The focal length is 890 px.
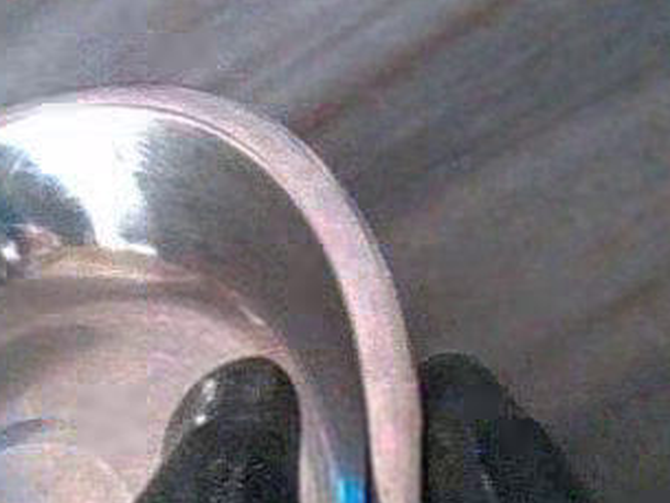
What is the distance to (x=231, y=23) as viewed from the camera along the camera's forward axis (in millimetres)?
187

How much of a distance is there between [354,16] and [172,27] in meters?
0.046

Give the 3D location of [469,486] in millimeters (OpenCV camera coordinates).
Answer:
(11, 20, 74)

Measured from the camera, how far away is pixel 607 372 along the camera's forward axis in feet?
0.333

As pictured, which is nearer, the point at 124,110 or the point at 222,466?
the point at 222,466

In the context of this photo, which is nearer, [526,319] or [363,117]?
[526,319]

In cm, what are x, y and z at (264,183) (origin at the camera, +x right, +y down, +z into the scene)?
(-1.0, -1.0, 12.8)

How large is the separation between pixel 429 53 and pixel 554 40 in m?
0.022

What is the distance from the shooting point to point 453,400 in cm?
9.1

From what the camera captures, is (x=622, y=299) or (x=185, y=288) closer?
(x=622, y=299)

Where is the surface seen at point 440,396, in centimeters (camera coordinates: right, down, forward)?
(1.1, 1.5, 9.2)

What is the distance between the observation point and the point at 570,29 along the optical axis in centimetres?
14.3

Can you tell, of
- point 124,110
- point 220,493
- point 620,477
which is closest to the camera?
point 220,493

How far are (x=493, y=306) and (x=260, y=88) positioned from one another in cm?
7.1

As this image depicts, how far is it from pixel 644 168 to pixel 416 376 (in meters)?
0.045

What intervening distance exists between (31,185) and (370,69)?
6.3 centimetres

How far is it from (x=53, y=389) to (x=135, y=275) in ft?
0.089

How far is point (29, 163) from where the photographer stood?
0.514ft

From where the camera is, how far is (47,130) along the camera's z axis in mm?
152

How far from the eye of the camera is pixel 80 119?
5.87 inches

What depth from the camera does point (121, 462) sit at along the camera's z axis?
0.144m

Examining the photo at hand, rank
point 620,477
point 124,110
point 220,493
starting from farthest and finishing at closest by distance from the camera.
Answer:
1. point 124,110
2. point 620,477
3. point 220,493

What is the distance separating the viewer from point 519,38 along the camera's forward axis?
0.484ft
